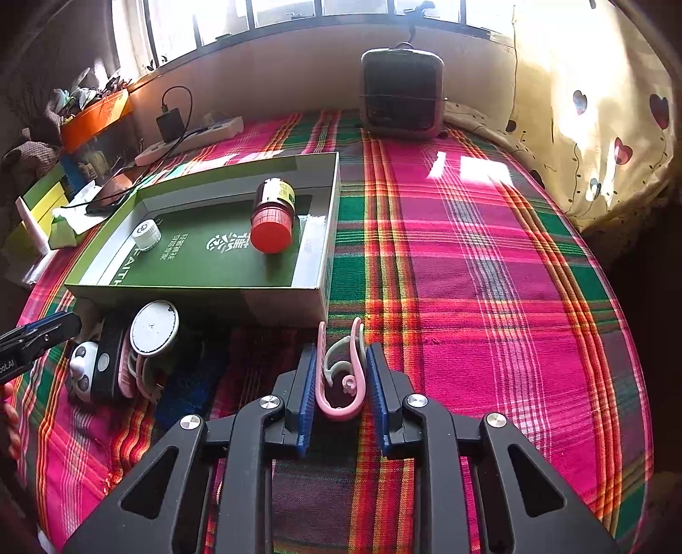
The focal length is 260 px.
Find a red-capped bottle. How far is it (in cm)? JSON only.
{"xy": [273, 215], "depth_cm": 16.2}
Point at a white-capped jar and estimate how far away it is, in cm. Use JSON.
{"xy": [146, 233], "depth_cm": 19.3}
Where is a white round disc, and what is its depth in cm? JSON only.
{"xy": [154, 328], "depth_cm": 11.2}
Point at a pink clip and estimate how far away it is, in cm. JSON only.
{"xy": [341, 375], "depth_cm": 11.8}
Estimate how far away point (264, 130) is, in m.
0.397
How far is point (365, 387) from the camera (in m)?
0.107
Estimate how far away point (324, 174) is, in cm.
21.8
